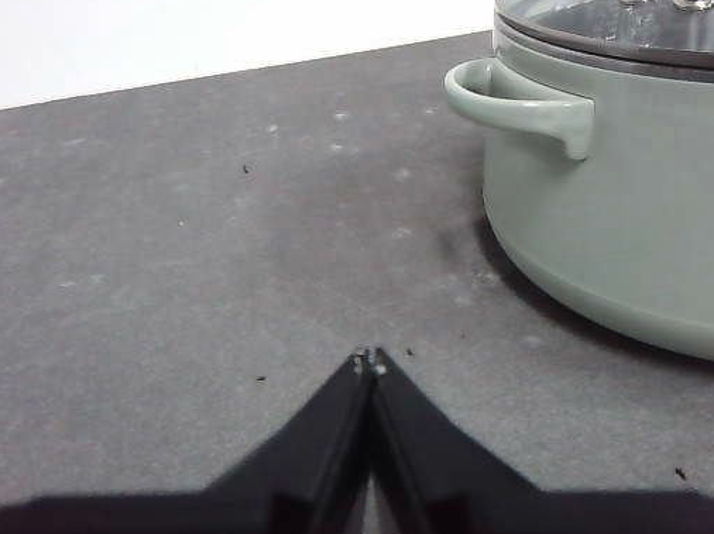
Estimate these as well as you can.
The steamer at (656, 212) is at a depth of twenty-four centimetres.
Pixel (285, 475) is at a depth of eight centimetres.
Pixel (373, 469) is at a depth of twelve centimetres.
Pixel (129, 327) is at a depth of thirty-five centimetres.
Pixel (168, 259) is at a depth of forty-one centimetres.
